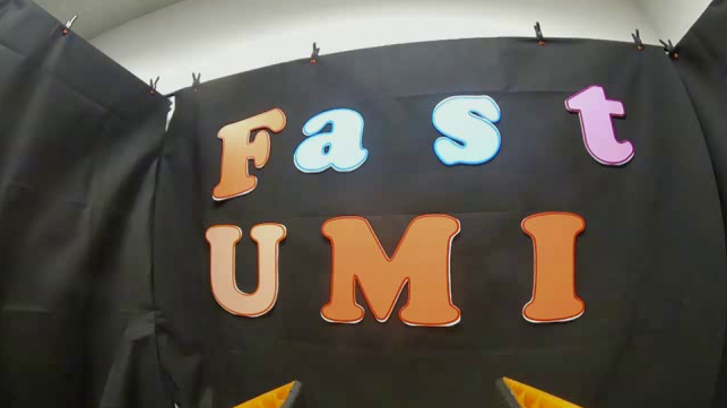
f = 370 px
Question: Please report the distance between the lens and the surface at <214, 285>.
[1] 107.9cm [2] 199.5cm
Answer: 1

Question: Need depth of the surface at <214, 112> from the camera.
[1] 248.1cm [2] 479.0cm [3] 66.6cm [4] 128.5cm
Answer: 4

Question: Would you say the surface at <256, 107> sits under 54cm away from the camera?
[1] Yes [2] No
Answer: 2

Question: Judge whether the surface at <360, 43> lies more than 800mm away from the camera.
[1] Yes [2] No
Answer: 1

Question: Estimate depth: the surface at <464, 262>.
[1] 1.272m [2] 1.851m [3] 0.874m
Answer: 3

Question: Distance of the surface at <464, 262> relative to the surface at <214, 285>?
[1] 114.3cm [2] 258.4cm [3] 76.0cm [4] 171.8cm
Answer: 3

